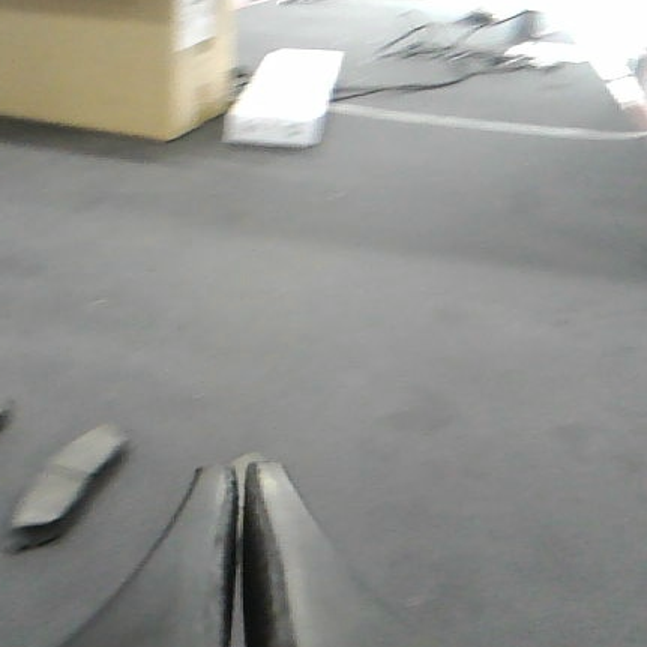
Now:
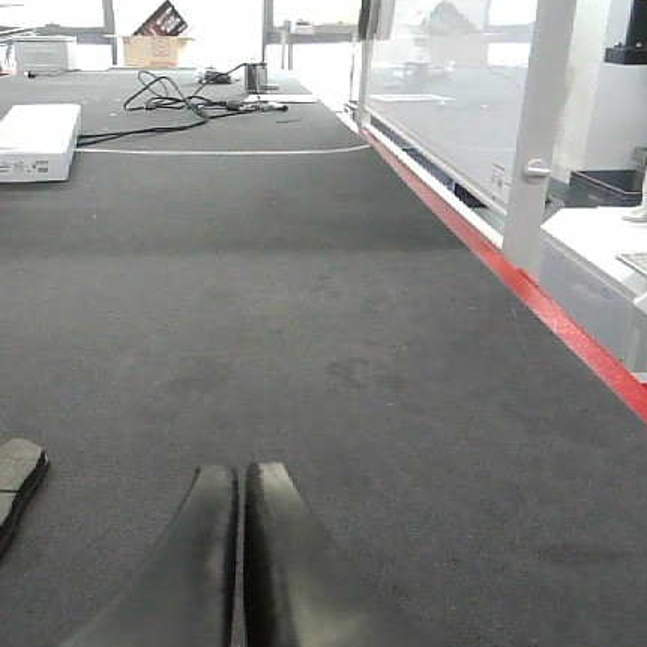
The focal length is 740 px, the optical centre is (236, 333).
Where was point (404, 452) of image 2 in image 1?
[627, 555]
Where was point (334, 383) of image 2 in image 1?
[562, 451]
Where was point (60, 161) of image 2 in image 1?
[314, 125]
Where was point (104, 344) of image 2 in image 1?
[333, 356]
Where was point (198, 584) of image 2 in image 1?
on the gripper
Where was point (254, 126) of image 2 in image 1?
[514, 92]
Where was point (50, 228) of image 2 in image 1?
[293, 205]
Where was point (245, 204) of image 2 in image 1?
[494, 199]
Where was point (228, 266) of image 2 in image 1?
[466, 279]
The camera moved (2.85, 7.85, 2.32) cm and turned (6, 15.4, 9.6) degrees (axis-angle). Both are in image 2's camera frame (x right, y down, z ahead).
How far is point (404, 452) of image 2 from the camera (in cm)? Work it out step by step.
Same point in image 1: (627, 555)
Lens distortion: small
Corrected for the turn = (627, 555) rotated by (-6, -15.4, -9.6) degrees = (442, 566)
Disparity in y = 566 - 452 = 114 px
Pixels from centre = 566 - 333 = 233 px
Depth = (focal length * move down - pixels from centre * move ahead) / disparity = (740 * 7.85 - 233 * 2.32) / 114 = (5809 - 540.56) / 114 = 5268.44 / 114 = 46.2 cm
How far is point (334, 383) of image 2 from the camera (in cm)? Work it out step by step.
Same point in image 1: (562, 451)
Lens distortion: small
Corrected for the turn = (562, 451) rotated by (-6, -15.4, -9.6) degrees = (369, 482)
Disparity in y = 482 - 383 = 99 px
Pixels from centre = 482 - 333 = 149 px
Depth = (focal length * move down - pixels from centre * move ahead) / disparity = (740 * 7.85 - 149 * 2.32) / 99 = (5809 - 345.68) / 99 = 5463.32 / 99 = 55.2 cm
